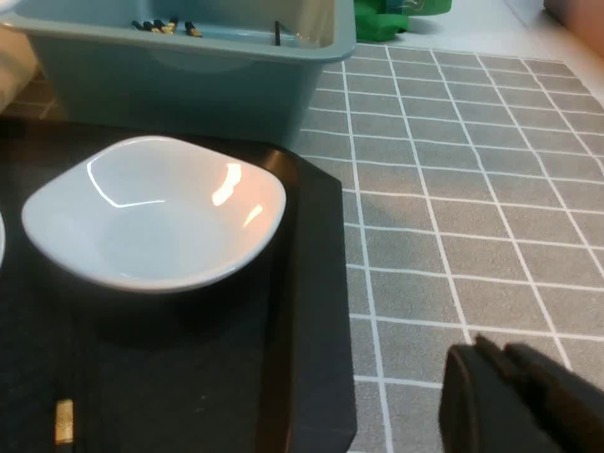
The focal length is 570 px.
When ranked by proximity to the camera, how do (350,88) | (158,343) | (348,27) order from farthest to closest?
(350,88)
(348,27)
(158,343)

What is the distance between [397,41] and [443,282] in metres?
0.439

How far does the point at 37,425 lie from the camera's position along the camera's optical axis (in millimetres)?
238

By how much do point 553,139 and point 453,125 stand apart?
3.53 inches

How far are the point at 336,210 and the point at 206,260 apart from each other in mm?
82

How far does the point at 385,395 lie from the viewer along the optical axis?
0.279 meters

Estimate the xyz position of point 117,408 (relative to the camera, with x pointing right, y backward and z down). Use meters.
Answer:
(-0.082, -0.250, 0.081)

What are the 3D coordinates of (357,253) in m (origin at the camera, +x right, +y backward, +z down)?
(0.035, -0.365, 0.017)

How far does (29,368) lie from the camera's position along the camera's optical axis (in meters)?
0.261

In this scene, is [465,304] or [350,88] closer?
[465,304]

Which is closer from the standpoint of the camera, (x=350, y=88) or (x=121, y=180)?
(x=121, y=180)

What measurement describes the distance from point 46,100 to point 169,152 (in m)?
0.181

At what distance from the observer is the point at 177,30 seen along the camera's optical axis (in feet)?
2.040

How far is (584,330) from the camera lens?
0.331m

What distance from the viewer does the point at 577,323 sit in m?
0.336

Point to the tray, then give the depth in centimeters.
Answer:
(307, 284), 28.5 centimeters

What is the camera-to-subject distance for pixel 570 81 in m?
0.653

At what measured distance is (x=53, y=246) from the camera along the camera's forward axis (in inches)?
11.36
